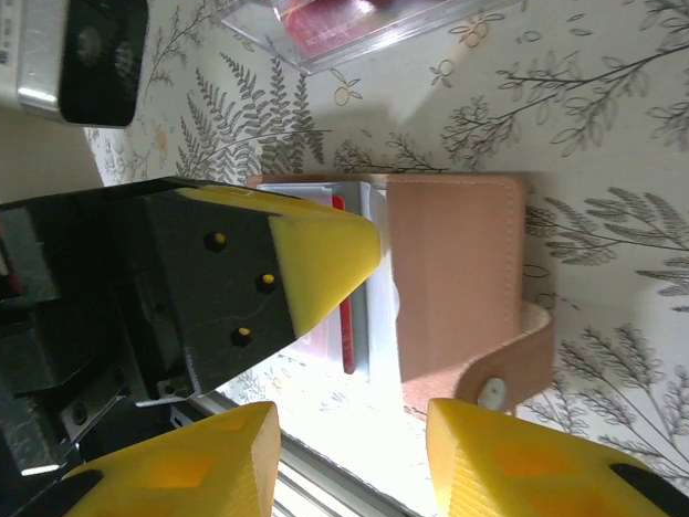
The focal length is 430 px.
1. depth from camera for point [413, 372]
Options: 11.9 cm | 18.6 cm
18.6 cm
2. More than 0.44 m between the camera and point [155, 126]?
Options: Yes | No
No
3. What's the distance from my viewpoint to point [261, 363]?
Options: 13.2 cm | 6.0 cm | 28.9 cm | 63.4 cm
28.9 cm
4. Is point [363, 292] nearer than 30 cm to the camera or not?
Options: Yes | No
Yes
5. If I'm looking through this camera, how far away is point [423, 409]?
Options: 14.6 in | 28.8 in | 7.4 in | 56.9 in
7.4 in
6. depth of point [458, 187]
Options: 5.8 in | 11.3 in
5.8 in
